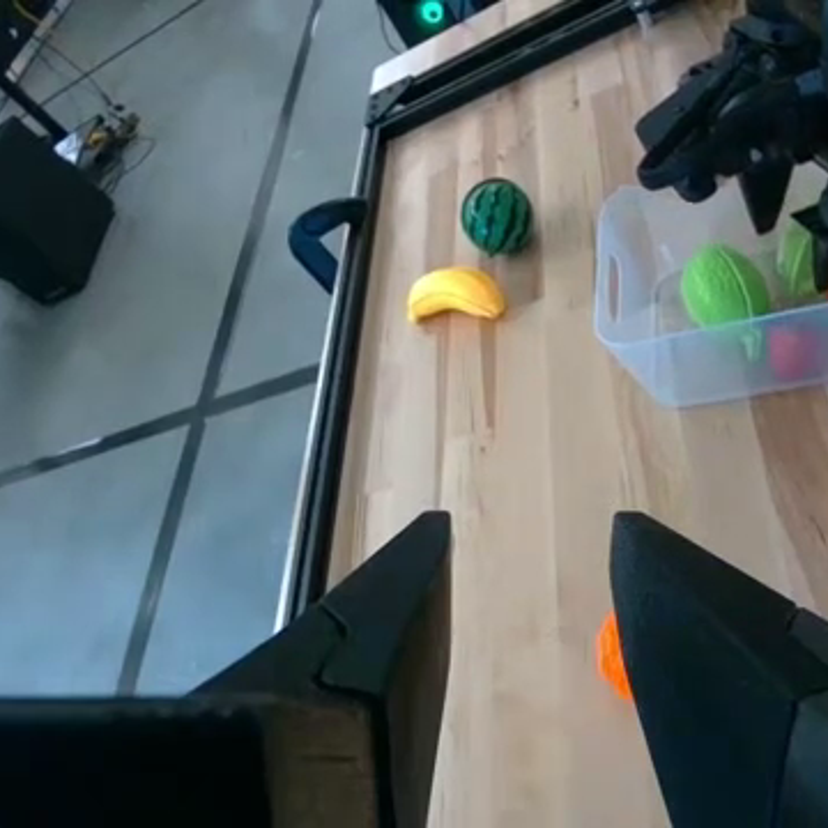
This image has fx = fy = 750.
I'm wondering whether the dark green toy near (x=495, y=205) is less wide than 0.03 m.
Nope.
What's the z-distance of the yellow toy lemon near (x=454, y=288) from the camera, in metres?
About 0.619 m.
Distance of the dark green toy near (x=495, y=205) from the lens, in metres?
About 0.609 m.
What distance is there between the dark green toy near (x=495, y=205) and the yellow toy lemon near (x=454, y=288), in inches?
About 3.0 in.
